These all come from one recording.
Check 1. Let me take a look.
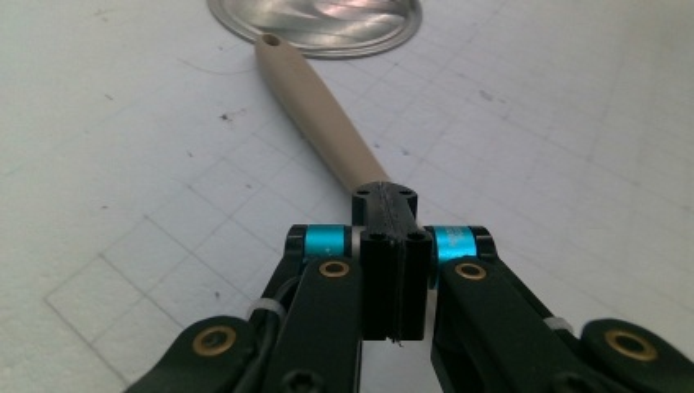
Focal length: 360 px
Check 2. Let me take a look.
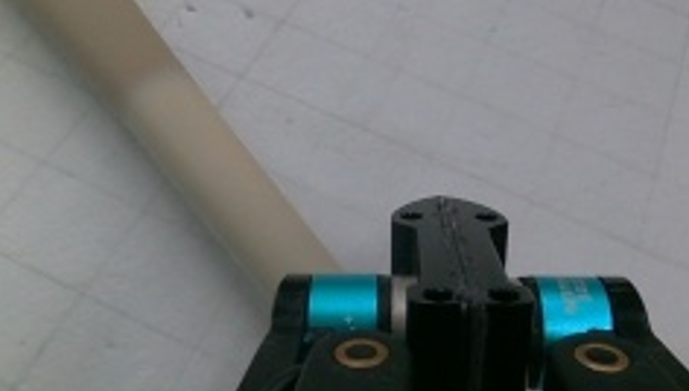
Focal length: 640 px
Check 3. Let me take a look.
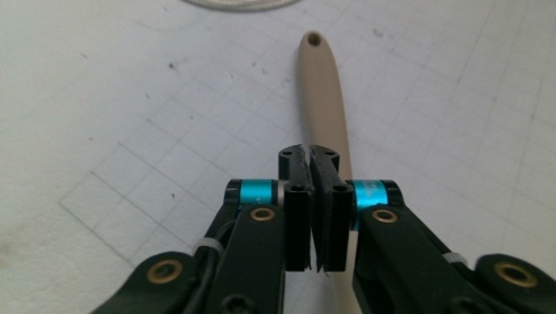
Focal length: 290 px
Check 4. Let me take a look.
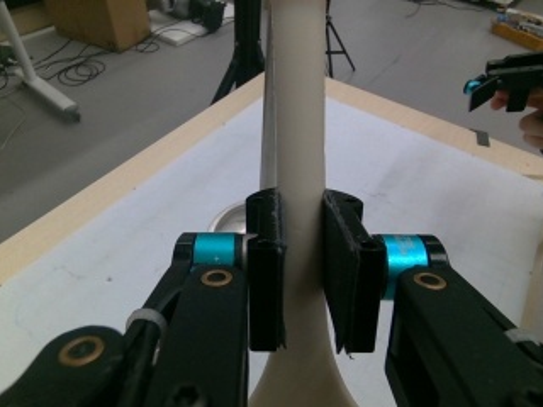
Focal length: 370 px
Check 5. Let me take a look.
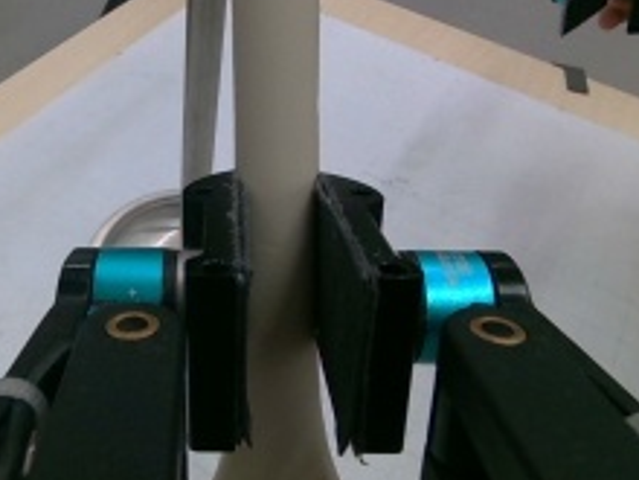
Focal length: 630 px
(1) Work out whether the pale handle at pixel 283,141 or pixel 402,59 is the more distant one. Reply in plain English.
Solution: Pixel 402,59 is more distant.
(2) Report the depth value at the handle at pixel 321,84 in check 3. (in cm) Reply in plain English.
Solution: I'd say 16.8 centimetres.
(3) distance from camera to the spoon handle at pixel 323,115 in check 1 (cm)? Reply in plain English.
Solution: 16.1 centimetres from the camera.
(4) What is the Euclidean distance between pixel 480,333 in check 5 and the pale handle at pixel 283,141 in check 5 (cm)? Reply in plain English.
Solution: They're about 4.2 centimetres apart.
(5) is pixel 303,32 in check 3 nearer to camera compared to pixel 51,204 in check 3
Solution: no
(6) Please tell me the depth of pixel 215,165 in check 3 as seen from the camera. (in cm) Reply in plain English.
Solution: Estimated at 15.1 centimetres.
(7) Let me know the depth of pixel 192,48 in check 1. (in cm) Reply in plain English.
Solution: Maybe 20.2 centimetres.
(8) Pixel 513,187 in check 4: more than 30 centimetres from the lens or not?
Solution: yes
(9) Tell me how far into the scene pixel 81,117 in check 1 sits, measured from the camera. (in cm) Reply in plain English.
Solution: It's roughly 16.3 centimetres from the lens.
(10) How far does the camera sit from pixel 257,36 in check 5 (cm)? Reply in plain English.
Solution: Maybe 9.3 centimetres.
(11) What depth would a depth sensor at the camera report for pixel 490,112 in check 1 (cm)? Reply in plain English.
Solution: About 19.9 centimetres from the camera.
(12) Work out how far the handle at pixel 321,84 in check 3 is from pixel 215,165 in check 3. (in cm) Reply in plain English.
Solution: About 7.7 centimetres apart.
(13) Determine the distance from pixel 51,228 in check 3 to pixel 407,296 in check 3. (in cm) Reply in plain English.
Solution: Close to 15.4 centimetres.
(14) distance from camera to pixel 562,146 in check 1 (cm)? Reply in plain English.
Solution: The camera is 19.0 centimetres from pixel 562,146 in check 1.
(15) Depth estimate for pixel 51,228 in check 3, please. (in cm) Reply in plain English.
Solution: The depth is 13.2 centimetres.
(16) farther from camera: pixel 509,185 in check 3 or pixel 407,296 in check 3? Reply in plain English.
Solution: Pixel 509,185 in check 3 is the more distant one.
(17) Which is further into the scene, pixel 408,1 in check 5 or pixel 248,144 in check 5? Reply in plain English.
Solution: pixel 408,1 in check 5
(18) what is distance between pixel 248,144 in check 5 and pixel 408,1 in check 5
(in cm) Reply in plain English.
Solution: Straight line: 203.9 centimetres.
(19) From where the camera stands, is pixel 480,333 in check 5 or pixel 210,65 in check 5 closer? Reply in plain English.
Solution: Pixel 480,333 in check 5 is the nearer one.
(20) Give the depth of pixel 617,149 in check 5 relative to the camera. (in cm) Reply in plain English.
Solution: Maybe 61.7 centimetres.
